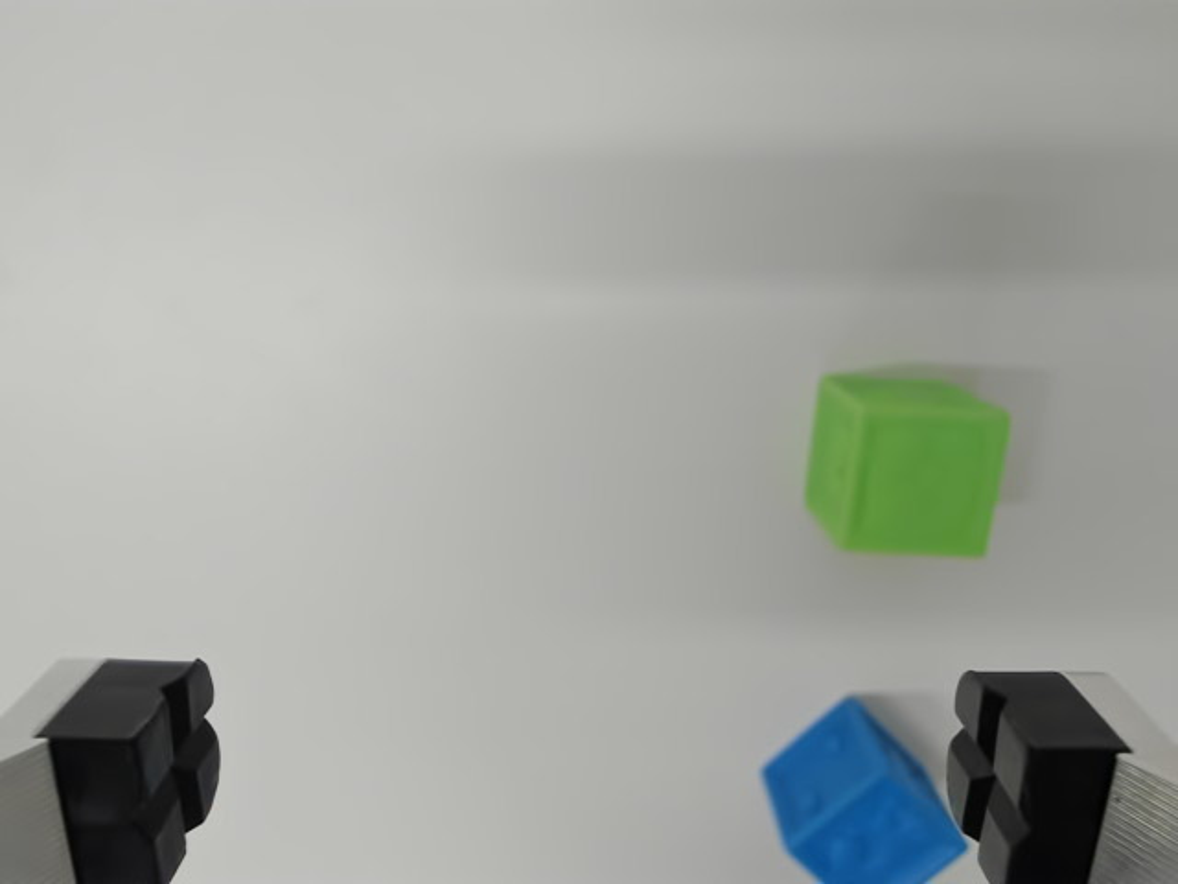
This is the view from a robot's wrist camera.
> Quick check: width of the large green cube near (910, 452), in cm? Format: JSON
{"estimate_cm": 7.1}
